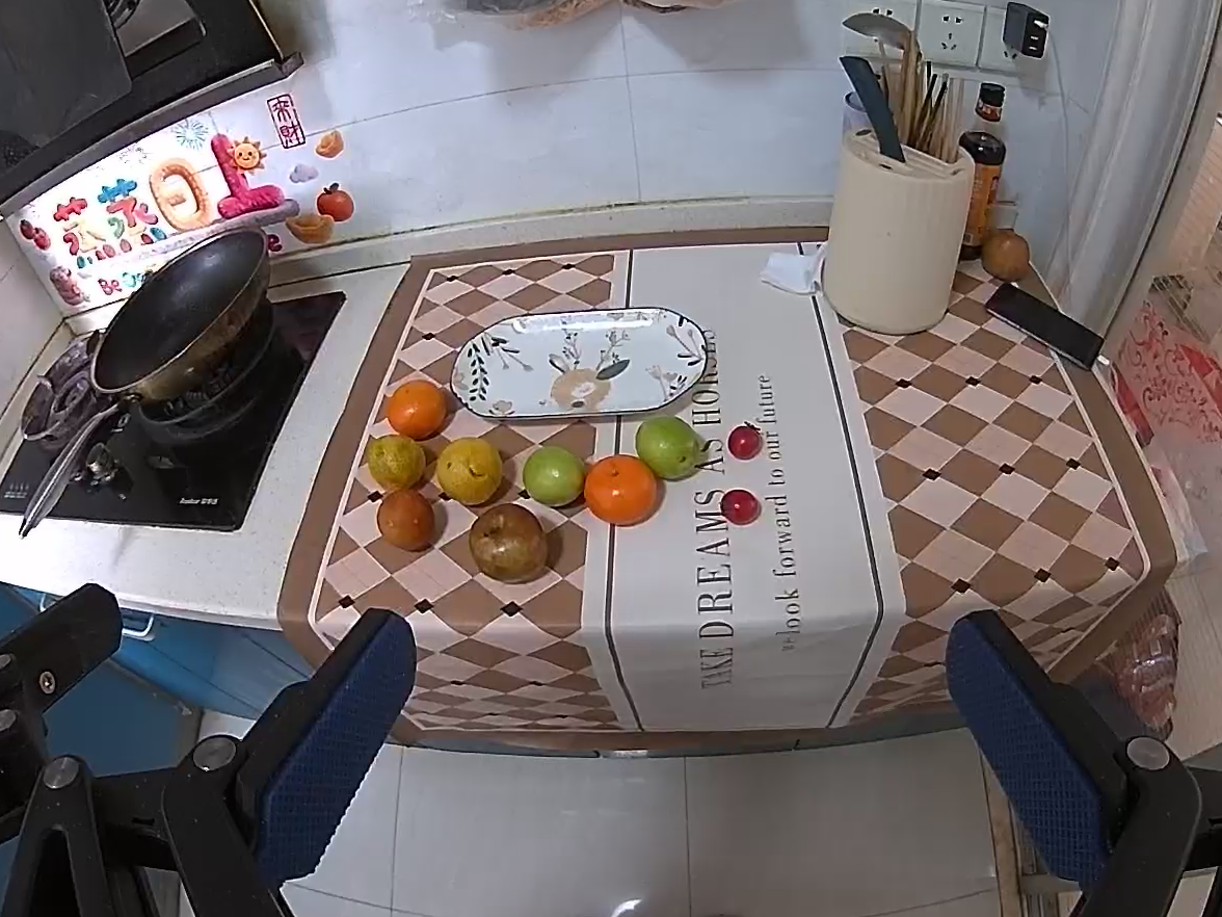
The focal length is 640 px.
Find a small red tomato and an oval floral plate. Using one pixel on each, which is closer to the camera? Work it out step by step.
Small red tomato: pixel (738, 505), depth ≈ 56.4 cm
Oval floral plate: pixel (559, 365), depth ≈ 70.1 cm
Depths: 56.4 < 70.1
Closer: small red tomato
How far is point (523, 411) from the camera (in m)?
0.661
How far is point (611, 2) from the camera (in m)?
0.619
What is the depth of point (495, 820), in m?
1.051
